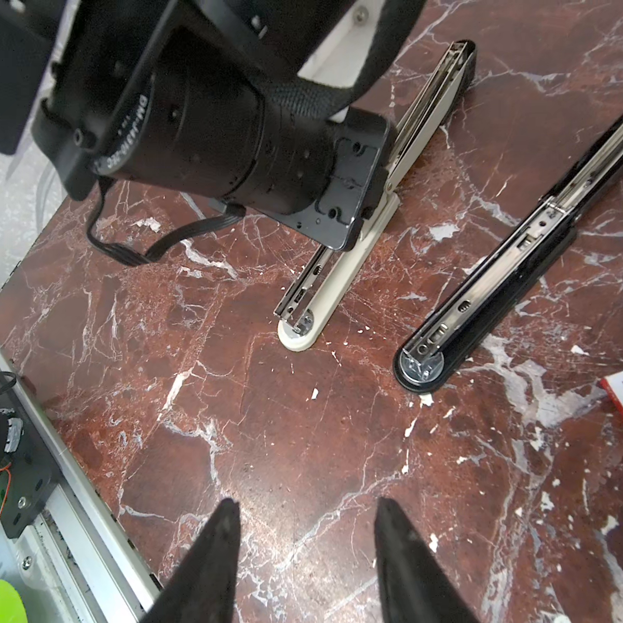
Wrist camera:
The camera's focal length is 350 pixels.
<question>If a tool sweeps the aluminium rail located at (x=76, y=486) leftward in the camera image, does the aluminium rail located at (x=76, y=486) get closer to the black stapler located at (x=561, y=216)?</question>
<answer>no</answer>
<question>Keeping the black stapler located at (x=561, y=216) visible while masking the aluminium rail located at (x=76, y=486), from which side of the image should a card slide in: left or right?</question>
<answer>left</answer>
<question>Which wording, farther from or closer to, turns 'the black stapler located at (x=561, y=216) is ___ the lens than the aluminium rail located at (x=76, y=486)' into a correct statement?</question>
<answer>closer to</answer>
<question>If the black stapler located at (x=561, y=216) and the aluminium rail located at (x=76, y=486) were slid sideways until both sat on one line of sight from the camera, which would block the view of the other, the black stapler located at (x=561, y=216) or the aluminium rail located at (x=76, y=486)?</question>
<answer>the black stapler</answer>
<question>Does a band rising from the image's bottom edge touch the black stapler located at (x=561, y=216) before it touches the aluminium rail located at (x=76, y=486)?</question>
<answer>no</answer>
